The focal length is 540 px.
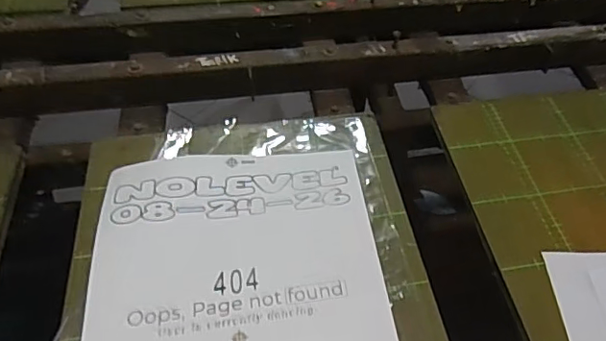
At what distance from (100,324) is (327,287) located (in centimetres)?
23.8

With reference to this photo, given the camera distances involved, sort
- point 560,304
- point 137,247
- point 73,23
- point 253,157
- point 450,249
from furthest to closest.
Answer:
point 450,249
point 73,23
point 253,157
point 137,247
point 560,304

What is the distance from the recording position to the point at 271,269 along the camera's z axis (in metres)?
0.634

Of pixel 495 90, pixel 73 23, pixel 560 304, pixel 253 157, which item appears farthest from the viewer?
pixel 495 90

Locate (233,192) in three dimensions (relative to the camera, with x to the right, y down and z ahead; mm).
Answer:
(-85, 28, 702)

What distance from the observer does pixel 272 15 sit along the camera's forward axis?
905 millimetres

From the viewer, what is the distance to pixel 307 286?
0.614m

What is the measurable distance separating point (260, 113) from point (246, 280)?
0.611m

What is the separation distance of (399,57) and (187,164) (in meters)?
0.363

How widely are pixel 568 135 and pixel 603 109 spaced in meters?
0.109

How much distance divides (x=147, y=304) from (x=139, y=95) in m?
0.378

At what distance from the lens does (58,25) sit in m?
0.911

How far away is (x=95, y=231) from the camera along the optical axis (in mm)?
663

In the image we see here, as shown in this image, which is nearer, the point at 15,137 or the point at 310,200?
the point at 310,200

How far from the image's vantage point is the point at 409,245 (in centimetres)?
64.4

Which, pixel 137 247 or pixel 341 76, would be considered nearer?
pixel 137 247

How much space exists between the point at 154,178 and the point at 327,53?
31.7cm

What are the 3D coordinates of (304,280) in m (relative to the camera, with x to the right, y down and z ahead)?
(0.004, 0.124, 0.622)

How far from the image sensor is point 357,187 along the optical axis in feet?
2.318

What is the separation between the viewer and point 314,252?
649 millimetres

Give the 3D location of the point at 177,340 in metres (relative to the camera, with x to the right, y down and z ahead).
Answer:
(-0.128, 0.176, 0.583)

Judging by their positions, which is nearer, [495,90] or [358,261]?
[358,261]

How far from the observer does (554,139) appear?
75.5 centimetres
